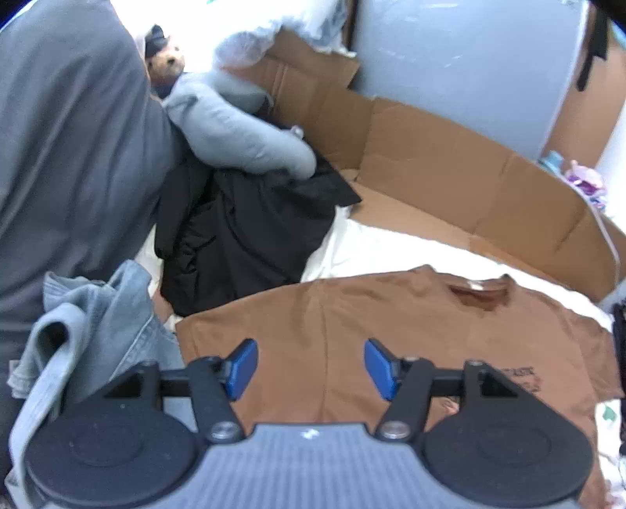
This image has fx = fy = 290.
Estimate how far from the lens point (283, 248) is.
36.6 centimetres
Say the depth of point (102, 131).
25.9 centimetres
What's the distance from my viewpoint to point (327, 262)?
40.6 centimetres
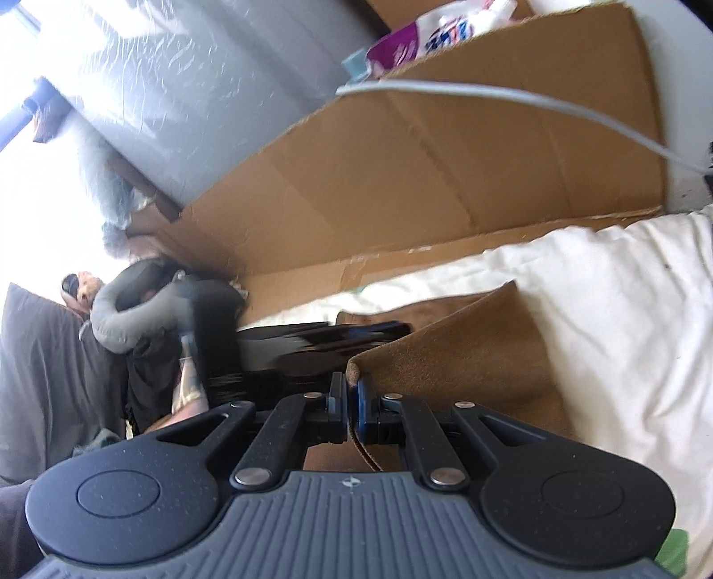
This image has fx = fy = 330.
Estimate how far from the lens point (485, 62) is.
19.0 centimetres
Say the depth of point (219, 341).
19.7 centimetres
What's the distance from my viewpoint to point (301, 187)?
42.8 centimetres
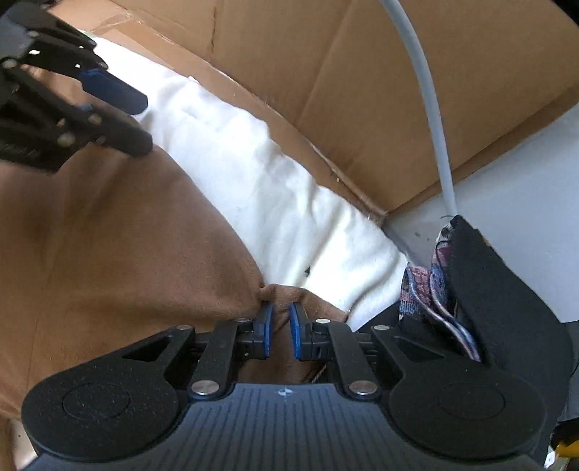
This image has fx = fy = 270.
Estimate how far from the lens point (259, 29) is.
14.8 centimetres
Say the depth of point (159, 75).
16.9 centimetres
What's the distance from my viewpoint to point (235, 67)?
19.5 centimetres
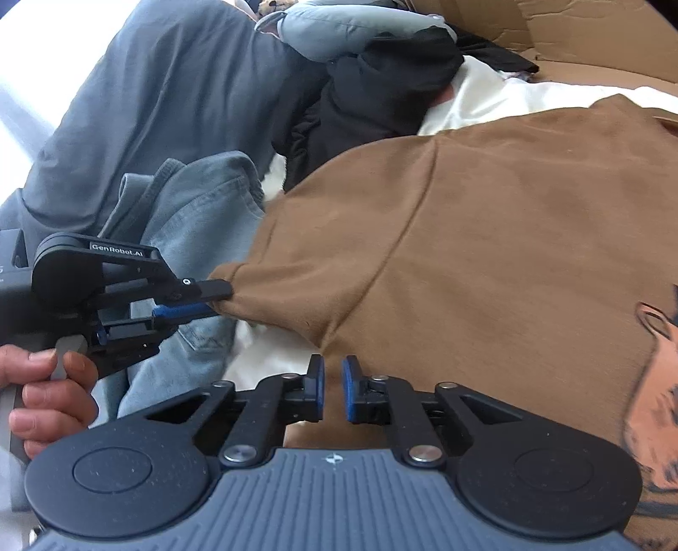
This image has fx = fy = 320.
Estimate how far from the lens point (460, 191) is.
20.7 centimetres
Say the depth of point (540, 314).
13.2 centimetres
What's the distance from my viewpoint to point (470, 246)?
17.9 centimetres
